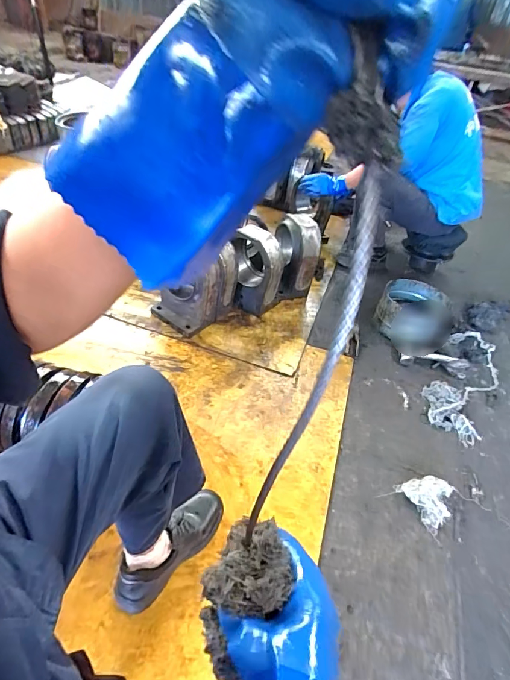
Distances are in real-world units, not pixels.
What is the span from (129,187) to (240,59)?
0.078 m

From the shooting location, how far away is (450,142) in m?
1.549

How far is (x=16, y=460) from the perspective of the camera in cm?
44.8

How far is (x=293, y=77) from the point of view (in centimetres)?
17.1

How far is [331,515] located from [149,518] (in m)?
0.524

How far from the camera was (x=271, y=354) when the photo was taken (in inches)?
54.98

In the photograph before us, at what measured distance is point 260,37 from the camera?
16.5 cm

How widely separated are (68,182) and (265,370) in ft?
3.756

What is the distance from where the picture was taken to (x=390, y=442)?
45.26 inches

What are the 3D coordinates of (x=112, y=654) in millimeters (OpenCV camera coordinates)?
(-263, 581, 710)

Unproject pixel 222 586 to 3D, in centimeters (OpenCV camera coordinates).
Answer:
(-2.9, 22.6, 35.1)

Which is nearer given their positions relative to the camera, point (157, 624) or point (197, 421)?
point (157, 624)

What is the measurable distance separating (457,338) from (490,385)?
218 mm

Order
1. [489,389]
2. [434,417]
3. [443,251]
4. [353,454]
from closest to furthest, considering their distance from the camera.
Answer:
[353,454], [434,417], [489,389], [443,251]

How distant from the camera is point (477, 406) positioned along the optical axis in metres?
1.286

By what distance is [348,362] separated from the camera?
1387 mm

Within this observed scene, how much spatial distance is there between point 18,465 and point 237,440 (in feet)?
2.324

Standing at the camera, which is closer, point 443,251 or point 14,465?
point 14,465

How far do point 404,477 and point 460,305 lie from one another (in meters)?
0.975

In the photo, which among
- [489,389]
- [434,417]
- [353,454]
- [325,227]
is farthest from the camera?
[325,227]

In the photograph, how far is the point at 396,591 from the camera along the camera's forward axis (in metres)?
0.834

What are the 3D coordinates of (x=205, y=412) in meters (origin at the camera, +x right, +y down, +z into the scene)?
(-0.149, 0.219, 1.169)

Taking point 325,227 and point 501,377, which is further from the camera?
point 325,227
